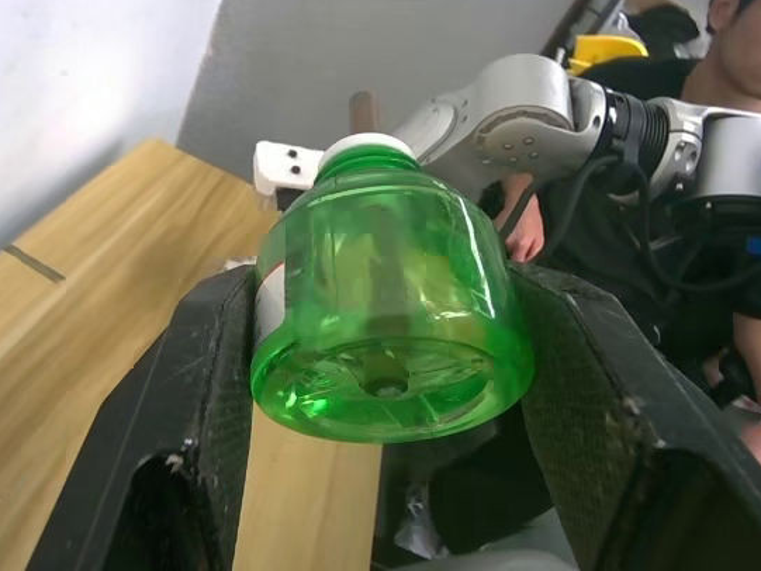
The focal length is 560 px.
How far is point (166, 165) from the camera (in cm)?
53.6
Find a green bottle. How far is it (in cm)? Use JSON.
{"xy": [390, 339], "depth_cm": 7.1}
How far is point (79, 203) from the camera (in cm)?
44.2
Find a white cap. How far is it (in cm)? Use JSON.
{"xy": [362, 138], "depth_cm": 11.1}
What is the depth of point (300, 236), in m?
0.09
